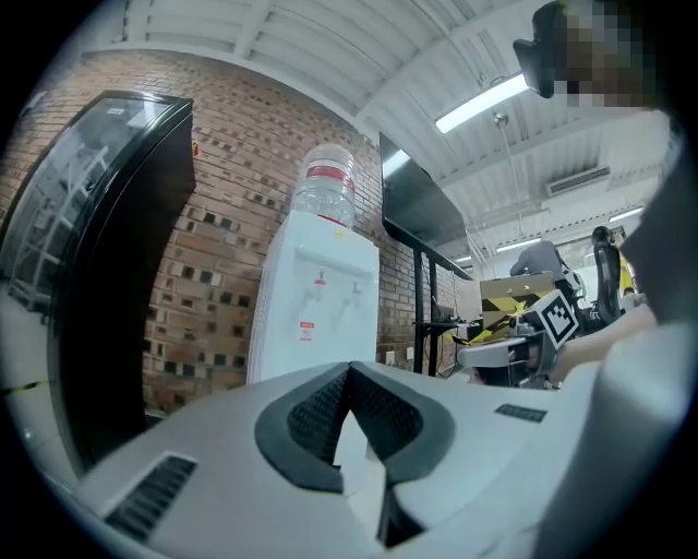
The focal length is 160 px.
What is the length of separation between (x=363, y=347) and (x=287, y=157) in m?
1.107

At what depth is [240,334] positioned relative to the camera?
22.48 inches

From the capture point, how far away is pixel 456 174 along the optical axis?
238.1 centimetres

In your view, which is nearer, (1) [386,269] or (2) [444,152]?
(1) [386,269]

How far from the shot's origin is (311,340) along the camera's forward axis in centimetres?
37.3

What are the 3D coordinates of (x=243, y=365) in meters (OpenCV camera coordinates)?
(-0.425, 0.356, 0.550)

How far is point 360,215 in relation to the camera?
1173mm

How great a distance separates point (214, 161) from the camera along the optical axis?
57.5 cm

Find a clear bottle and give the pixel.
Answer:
[324, 185]

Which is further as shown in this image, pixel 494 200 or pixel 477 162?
pixel 494 200

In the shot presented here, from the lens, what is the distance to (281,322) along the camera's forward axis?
32.7 cm

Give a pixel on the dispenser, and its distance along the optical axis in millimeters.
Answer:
[317, 306], 401 millimeters

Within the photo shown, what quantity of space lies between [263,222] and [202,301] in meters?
0.440

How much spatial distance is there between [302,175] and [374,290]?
0.515 meters

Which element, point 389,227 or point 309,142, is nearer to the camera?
point 389,227

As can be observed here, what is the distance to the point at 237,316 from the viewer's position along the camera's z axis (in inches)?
22.76

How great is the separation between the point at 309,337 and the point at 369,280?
242mm

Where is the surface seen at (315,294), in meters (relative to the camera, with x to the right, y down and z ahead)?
(-0.083, 0.043, 0.401)

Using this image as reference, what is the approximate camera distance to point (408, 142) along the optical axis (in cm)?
200.4
